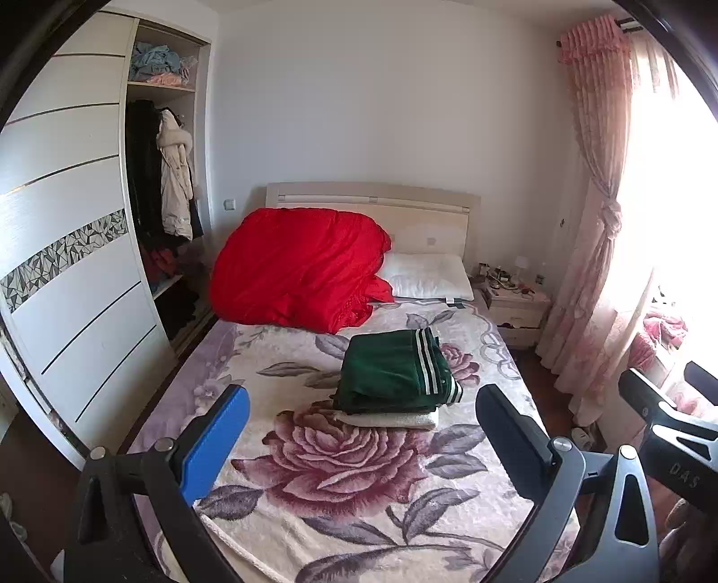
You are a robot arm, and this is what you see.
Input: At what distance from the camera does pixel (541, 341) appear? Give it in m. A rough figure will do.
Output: Roughly 1.9 m
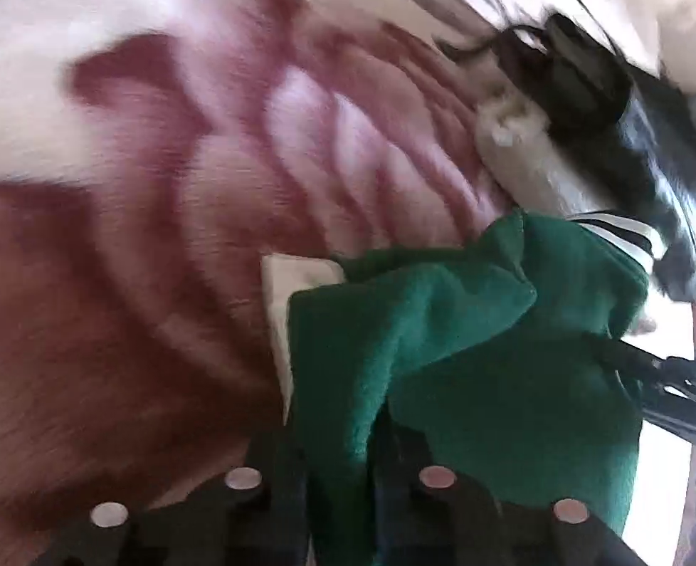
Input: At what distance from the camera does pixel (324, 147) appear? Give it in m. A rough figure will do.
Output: Roughly 0.2 m
